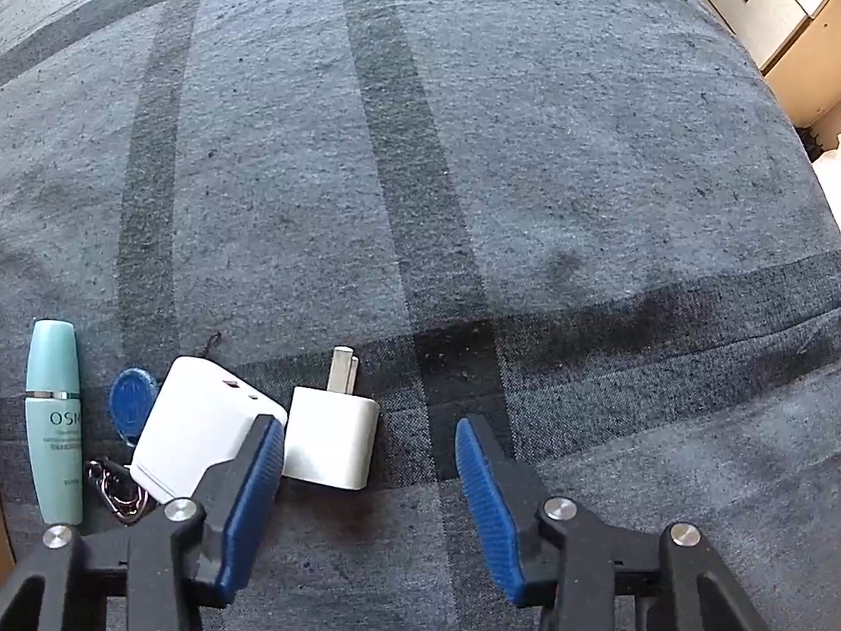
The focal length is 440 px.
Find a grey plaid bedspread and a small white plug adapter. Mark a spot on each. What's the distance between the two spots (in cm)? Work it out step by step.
Grey plaid bedspread: pixel (451, 137), depth ≈ 16.8 cm
Small white plug adapter: pixel (335, 436), depth ≈ 12.8 cm
Offset across the image ≈ 11.7 cm
Depth offset = 16.8 - 12.8 = 4.0 cm
Straight-line distance = √(offset across the image² + depth offset²) = √(11.7² + 4.0²) = 12.4 cm
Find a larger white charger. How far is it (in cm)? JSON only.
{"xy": [198, 434], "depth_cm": 13.0}
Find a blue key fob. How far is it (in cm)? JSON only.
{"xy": [131, 396], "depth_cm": 15.1}
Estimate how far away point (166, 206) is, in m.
0.17
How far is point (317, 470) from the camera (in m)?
0.12
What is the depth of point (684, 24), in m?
0.17
